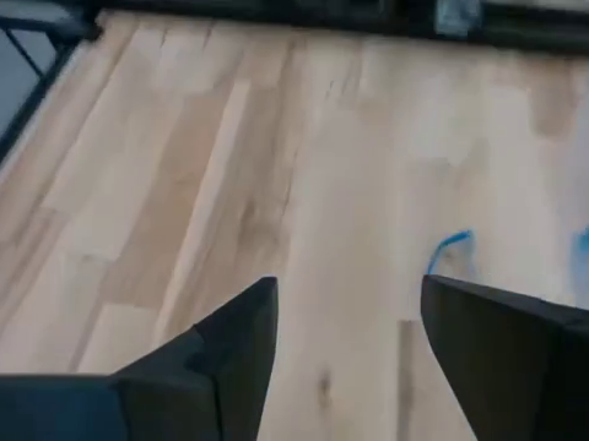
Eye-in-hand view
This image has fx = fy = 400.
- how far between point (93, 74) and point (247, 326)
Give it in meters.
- approx. 0.45 m
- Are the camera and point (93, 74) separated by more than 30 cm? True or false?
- true
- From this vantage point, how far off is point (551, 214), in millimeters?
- approx. 343 mm
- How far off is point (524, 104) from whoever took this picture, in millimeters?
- approx. 410 mm
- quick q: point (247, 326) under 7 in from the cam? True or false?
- true
